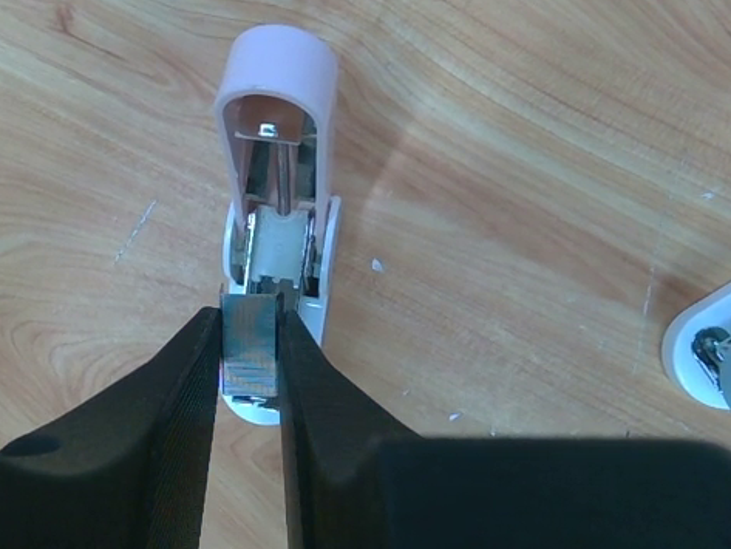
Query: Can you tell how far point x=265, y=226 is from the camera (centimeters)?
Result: 15.9 centimeters
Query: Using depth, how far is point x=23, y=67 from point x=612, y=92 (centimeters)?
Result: 16.7 centimeters
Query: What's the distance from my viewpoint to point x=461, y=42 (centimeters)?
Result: 18.4 centimeters
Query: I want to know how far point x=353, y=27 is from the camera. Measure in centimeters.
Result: 18.3 centimeters
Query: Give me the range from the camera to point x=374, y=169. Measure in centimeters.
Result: 18.7 centimeters
